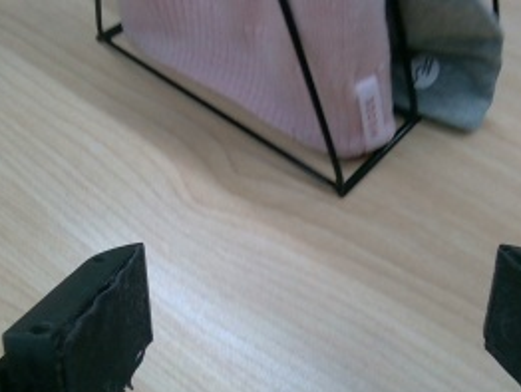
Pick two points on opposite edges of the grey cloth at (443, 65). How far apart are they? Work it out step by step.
Physical size ≈ 4.0 cm
Opposite edges: (412, 65), (500, 65)
Apparent size = 500 - 412 = 88 px
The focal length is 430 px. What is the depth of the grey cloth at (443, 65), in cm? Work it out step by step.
Depth = focal length * physical size / apparent size = 430 * 4.0 / 88 = 19.5 cm
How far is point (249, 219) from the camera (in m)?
0.196
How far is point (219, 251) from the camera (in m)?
0.187
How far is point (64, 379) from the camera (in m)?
0.064
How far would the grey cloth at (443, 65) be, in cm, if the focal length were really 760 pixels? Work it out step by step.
Depth = focal length * physical size / apparent size = 760 * 4.0 / 88 = 34.5 cm
